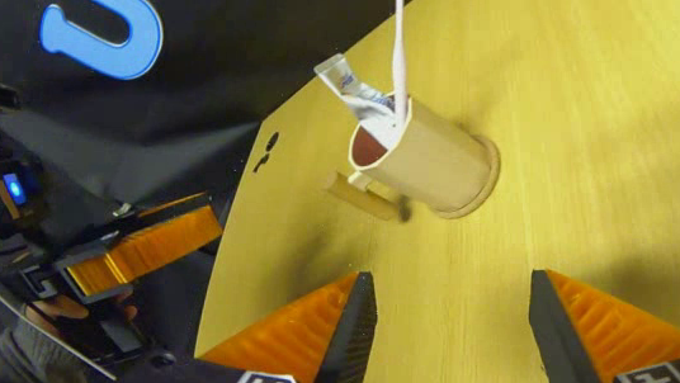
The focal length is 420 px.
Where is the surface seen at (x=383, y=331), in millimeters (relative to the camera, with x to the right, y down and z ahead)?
(35, 156, 375)

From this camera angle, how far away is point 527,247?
278mm

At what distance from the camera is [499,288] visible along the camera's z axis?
28.5cm

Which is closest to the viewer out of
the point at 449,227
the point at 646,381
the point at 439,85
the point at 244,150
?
the point at 646,381

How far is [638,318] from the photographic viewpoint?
0.095 meters

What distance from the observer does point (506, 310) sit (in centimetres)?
27.1

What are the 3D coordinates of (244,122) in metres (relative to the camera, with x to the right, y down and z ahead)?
(-0.253, -0.191, 1.026)

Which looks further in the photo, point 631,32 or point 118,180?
point 118,180

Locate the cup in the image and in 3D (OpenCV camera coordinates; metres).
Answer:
[431,161], at (0.072, -0.026, 0.311)

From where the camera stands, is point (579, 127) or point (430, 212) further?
point (430, 212)

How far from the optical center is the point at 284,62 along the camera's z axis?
2.709ft

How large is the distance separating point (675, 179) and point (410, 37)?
505 mm

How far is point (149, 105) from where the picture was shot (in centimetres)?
95.7

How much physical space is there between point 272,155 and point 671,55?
78.5cm

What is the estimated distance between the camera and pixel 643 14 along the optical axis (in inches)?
9.46

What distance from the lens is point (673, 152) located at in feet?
0.644

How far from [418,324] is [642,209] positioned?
21.6 centimetres
